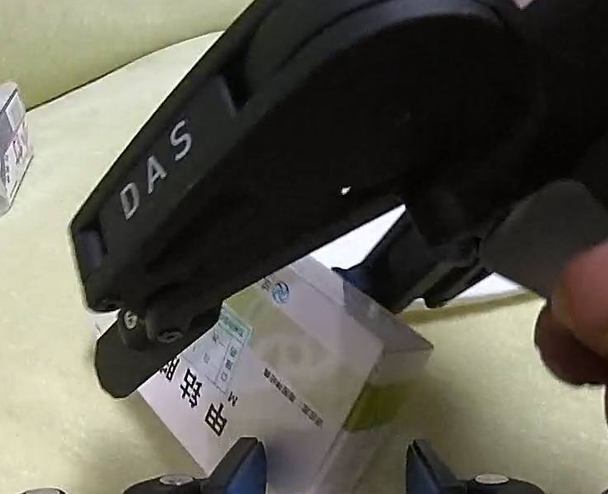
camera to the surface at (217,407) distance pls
about 0.169 meters
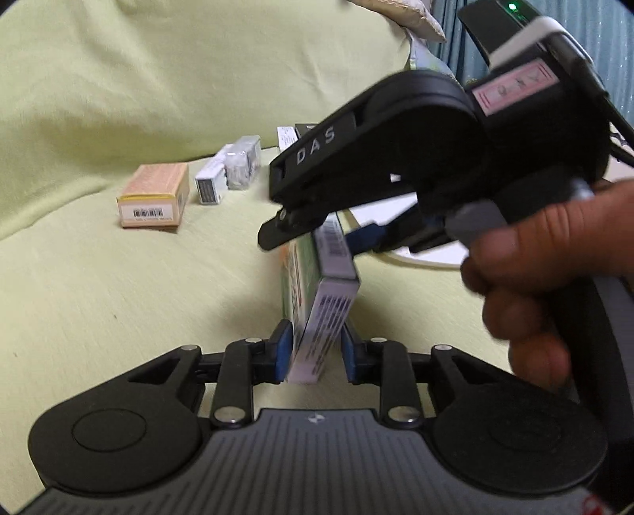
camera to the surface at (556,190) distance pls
about 0.072 meters
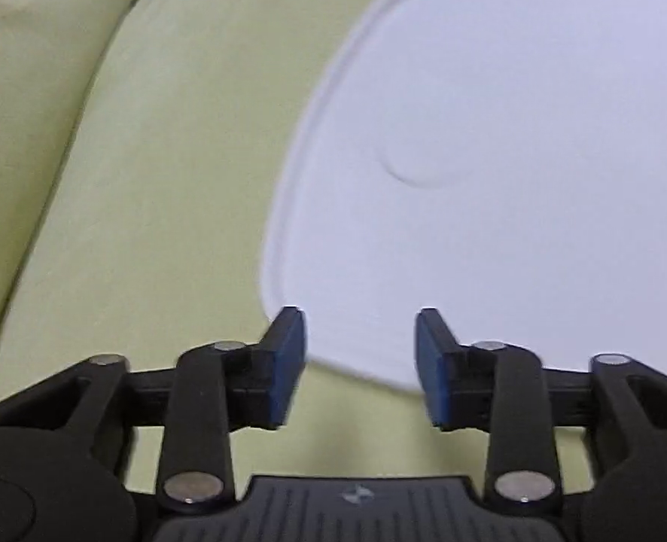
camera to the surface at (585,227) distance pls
about 0.203 meters
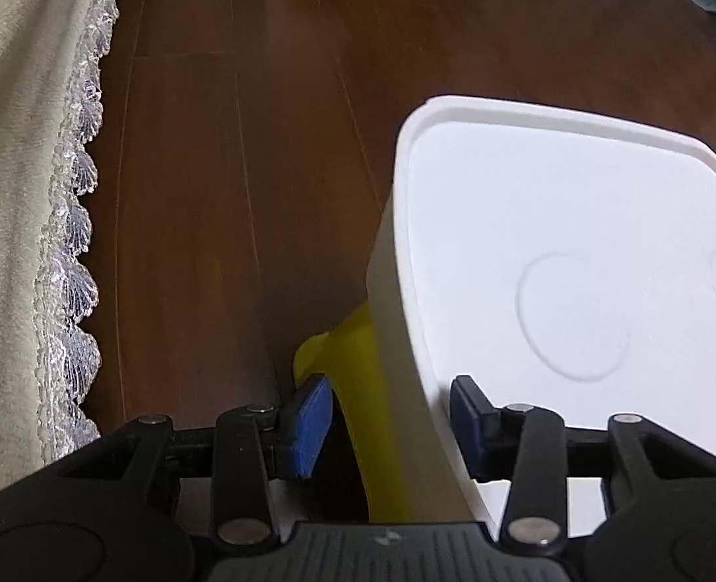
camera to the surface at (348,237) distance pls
about 0.536 meters
